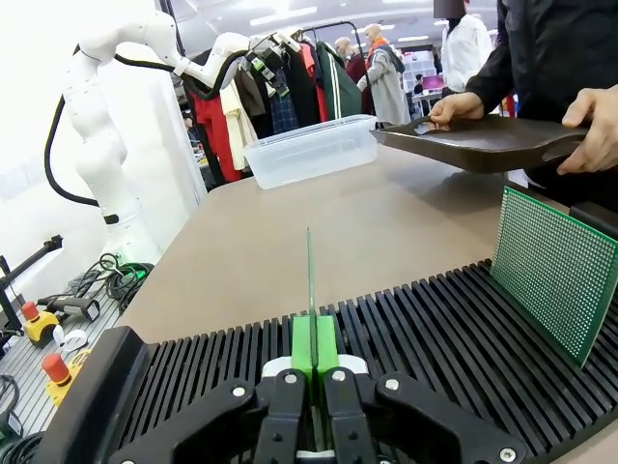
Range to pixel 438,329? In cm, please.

22.4

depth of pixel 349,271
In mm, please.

346

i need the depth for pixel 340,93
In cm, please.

177.5

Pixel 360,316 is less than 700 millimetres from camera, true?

yes

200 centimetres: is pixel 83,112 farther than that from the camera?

no

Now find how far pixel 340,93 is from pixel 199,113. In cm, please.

89.3

